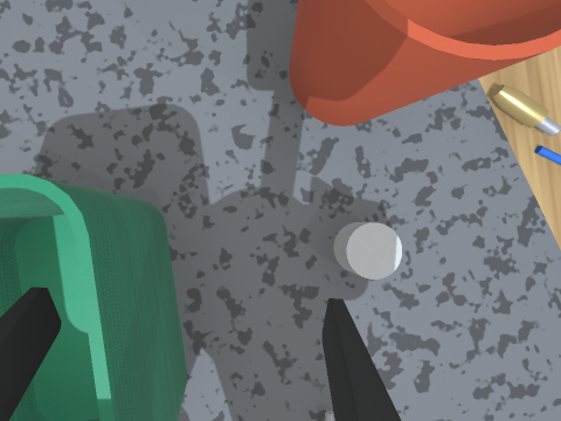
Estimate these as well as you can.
Is it the plug located at (525, 109) or the cup located at (411, 61) that's closer to the camera?
That would be the cup.

whether the surface at (482, 15) is farther from the viewer than the surface at (288, 107)
Write 1 for yes and 0 for no.
0

Quick check: how far is the cup located at (411, 61) from the cap located at (368, 249)? Answer in millimeters.
It's about 83 mm.

Looking at this photo, what's the depth of the surface at (101, 116)? Answer in millimeters.
Around 151 mm.

does the camera sit more than 250 mm from the surface at (436, 411)
Write 1 for yes and 0 for no.
0

camera to the cap located at (368, 249) distance pls
Answer in millimeters.
It's roughly 150 mm from the lens.

